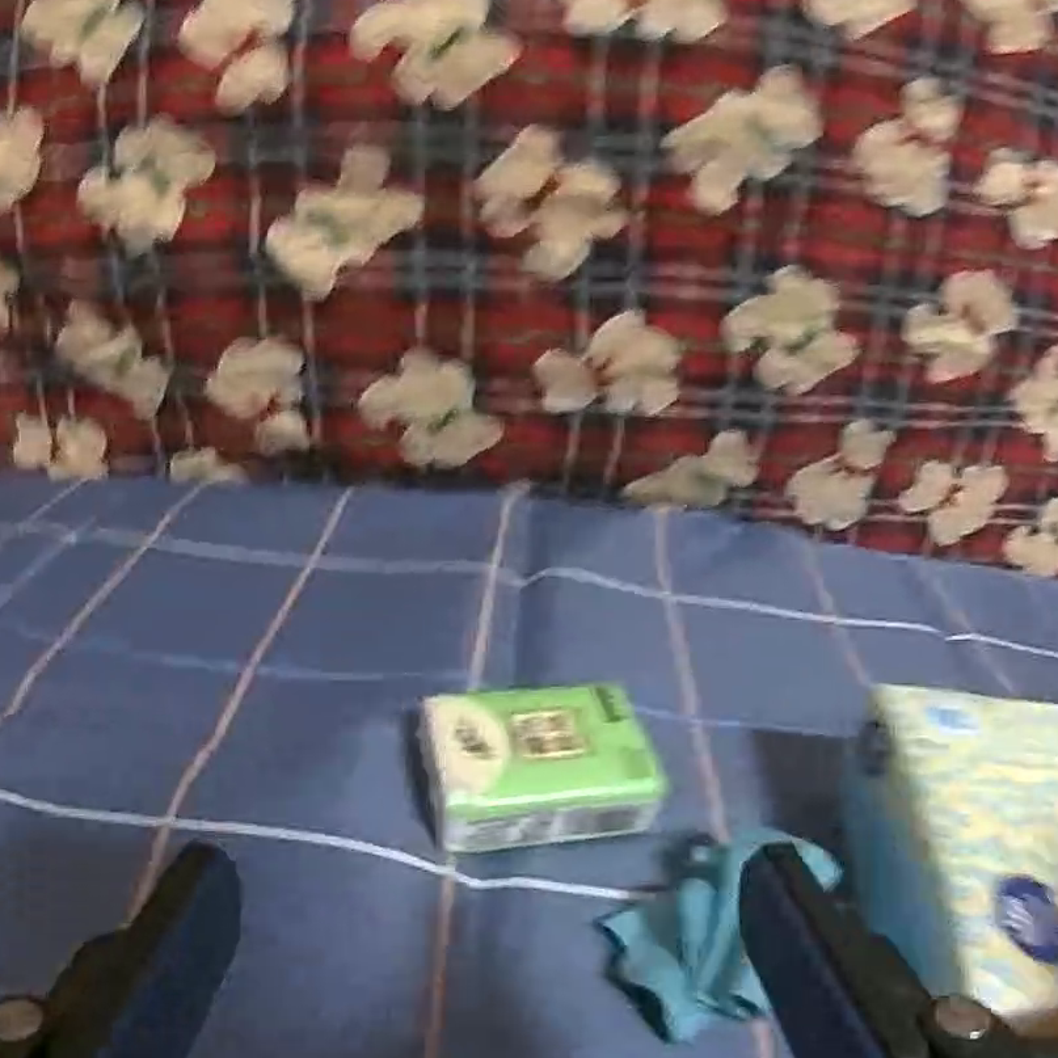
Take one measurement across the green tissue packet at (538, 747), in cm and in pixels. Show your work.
Real size ≈ 5.1 cm
Edges: (532, 688), (550, 844)
Size in pixels = √((550 - 532)² + (844 - 688)²) = 157 px
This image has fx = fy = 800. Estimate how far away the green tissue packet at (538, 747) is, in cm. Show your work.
Distance = focal length × real size / size in pixels = 800 × 5.1 / 157 = 26.0 cm
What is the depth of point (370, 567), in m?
0.39
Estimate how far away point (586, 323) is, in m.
0.39
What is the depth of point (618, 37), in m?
0.29
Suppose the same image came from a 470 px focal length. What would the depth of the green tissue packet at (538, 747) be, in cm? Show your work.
Distance = focal length × real size / size in pixels = 470 × 5.1 / 157 = 15.3 cm
